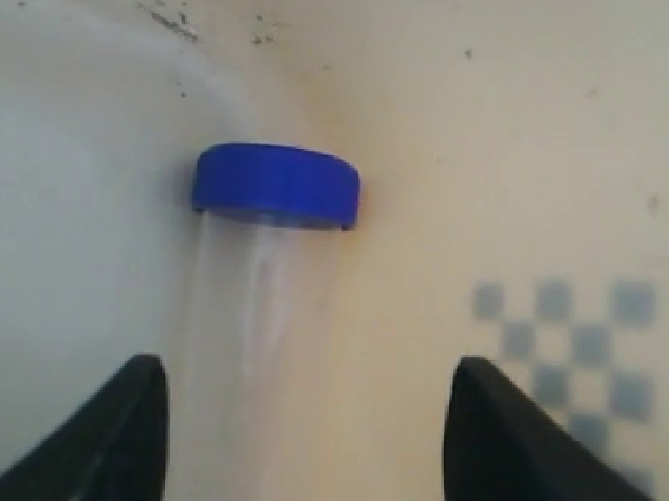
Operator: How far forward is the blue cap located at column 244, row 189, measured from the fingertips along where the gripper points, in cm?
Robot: 4.0 cm
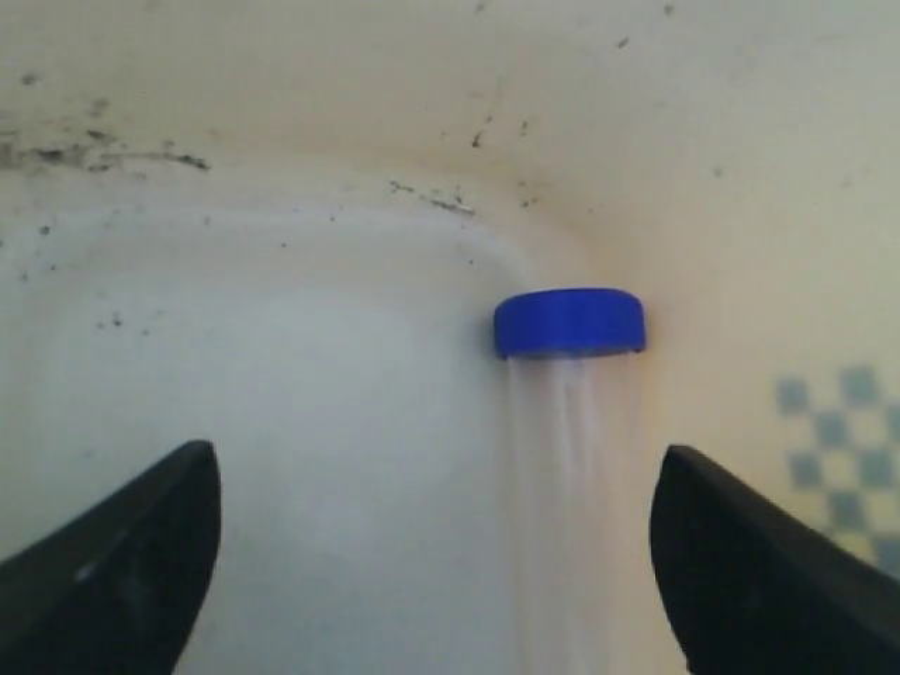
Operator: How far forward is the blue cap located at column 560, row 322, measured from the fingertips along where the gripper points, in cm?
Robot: 3.8 cm
